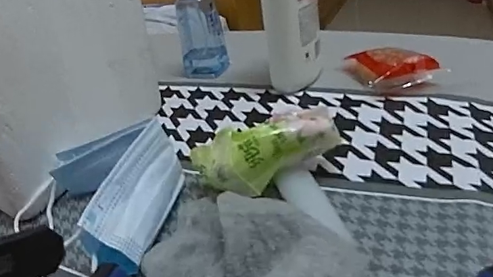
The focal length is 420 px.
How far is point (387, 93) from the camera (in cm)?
35.1
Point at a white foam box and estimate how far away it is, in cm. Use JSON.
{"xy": [31, 67], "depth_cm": 22.4}
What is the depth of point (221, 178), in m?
0.23
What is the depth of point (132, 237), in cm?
20.5
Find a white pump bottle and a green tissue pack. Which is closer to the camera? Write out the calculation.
White pump bottle: pixel (288, 7), depth: about 32.1 cm
Green tissue pack: pixel (268, 148), depth: about 23.1 cm
Compare the depths: 23.1 < 32.1
Closer to the camera: green tissue pack
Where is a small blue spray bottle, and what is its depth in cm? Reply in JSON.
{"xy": [200, 27], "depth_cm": 38.6}
